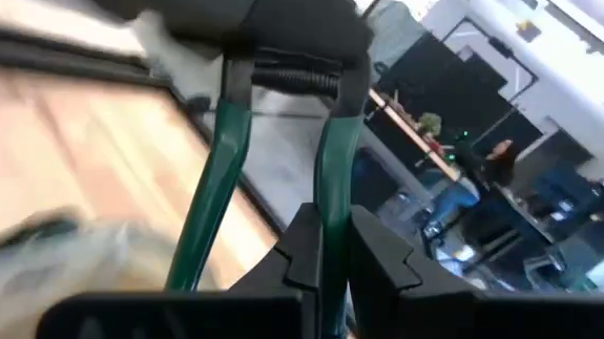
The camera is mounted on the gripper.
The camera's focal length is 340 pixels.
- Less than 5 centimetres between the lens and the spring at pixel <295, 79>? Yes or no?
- No
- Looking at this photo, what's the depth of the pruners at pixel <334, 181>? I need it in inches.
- 4.5 inches
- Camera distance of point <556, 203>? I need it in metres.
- 3.110 metres
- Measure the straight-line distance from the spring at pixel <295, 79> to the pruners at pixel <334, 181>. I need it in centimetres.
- 3.8 centimetres
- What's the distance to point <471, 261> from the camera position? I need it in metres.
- 3.566 metres
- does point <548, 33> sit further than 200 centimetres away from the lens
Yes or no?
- Yes
